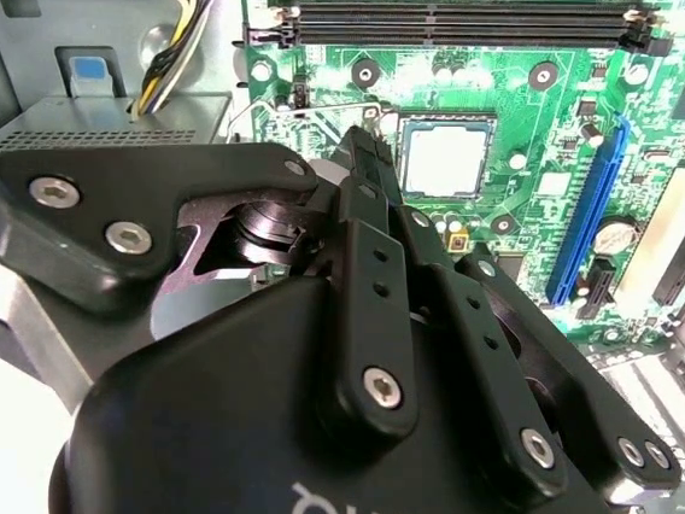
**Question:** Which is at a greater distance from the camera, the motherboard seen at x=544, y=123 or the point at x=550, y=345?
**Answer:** The motherboard seen at x=544, y=123.

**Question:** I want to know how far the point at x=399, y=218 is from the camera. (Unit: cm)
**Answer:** Around 13.3 centimetres.

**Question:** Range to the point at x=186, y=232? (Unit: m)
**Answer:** Around 0.096 metres.

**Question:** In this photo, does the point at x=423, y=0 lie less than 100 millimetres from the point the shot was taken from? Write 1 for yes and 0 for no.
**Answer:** 0

